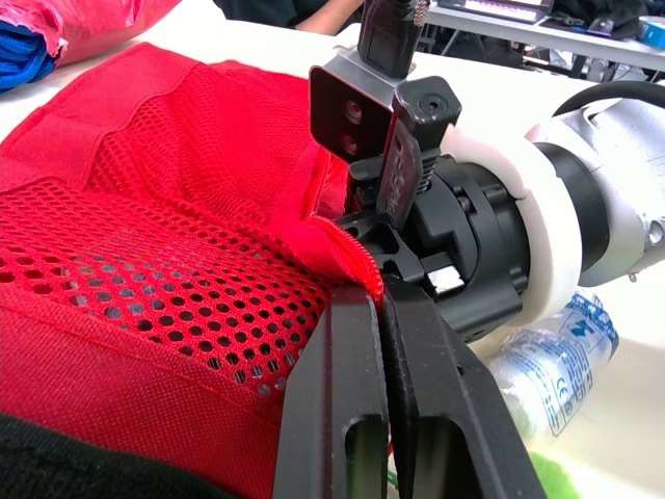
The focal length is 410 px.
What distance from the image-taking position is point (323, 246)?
0.11 meters

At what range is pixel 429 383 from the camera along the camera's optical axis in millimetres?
61

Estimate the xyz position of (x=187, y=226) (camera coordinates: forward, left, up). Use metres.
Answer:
(0.143, 0.052, 0.009)

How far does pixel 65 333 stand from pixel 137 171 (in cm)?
11.0

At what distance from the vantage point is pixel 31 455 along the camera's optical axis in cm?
6.1

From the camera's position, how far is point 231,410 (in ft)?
0.27

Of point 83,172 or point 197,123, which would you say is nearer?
point 83,172

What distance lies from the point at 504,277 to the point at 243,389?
0.07m

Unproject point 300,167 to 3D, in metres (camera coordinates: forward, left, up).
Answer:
(0.200, 0.016, 0.042)

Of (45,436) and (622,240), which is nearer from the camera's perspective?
(45,436)

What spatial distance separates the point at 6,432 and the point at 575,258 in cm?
12.9

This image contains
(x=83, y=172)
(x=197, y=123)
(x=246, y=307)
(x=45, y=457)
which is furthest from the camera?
(x=197, y=123)

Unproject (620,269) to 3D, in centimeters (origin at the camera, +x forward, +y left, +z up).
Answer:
(13.1, -9.3, -0.5)

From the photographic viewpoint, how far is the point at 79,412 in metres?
0.07

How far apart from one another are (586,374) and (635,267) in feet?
0.15

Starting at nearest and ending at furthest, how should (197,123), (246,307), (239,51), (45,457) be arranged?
(45,457) → (246,307) → (197,123) → (239,51)

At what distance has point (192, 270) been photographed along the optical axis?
0.346ft

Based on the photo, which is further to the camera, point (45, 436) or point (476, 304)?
point (476, 304)

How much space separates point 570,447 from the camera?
0.481 feet

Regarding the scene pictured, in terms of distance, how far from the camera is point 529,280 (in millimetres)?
116

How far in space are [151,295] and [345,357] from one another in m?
0.05

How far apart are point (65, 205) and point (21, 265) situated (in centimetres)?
4.7

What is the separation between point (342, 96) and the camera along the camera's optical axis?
134mm
